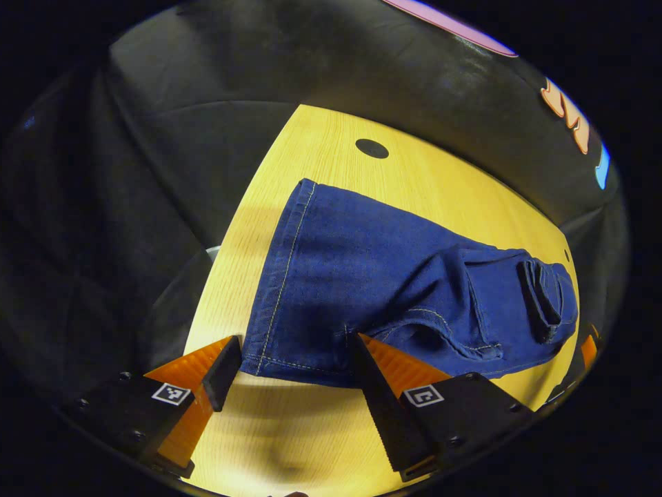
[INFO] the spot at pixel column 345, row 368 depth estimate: 13.6 centimeters
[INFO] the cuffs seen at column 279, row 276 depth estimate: 15.7 centimeters
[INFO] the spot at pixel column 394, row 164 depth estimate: 28.3 centimeters
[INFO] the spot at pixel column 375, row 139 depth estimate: 30.6 centimeters
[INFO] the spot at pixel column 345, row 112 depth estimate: 33.1 centimeters
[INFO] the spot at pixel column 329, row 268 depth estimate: 17.0 centimeters
